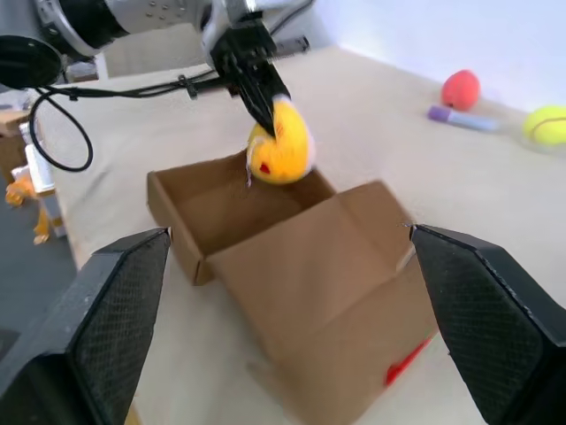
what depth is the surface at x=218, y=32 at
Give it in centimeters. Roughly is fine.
28

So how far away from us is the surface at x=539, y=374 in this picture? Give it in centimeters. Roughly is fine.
6

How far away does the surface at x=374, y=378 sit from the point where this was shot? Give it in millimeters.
234

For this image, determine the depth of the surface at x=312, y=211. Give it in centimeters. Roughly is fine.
28

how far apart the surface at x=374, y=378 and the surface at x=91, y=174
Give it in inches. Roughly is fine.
15

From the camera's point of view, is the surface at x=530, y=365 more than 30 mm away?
yes

